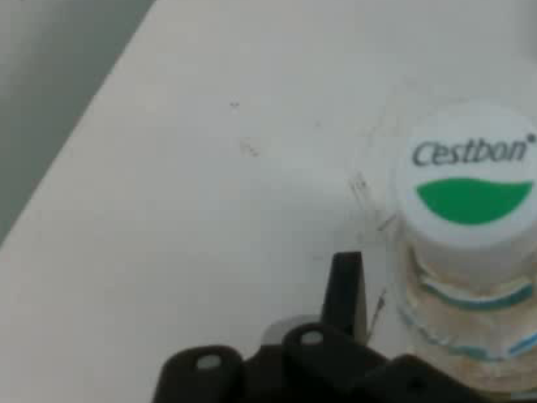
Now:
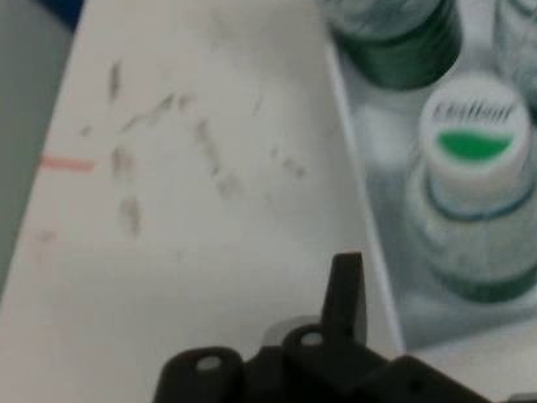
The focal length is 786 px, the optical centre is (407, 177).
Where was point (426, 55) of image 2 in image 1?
out of view
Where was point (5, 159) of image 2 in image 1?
out of view
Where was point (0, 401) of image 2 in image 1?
[168, 28]
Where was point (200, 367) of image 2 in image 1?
on the gripper
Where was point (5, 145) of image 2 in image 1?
out of view
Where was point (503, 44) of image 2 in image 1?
out of view
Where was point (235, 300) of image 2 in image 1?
out of view
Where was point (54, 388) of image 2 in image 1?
[224, 28]
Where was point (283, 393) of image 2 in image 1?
on the gripper
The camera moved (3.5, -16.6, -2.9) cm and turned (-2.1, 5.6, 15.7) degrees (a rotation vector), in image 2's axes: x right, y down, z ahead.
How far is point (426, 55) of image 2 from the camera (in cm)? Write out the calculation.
Match in image 1: out of view, so can't triangulate
Depth ≈ 36.7 cm
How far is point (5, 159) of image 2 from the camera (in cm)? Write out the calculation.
Match in image 1: out of view, so can't triangulate
Depth ≈ 62.7 cm
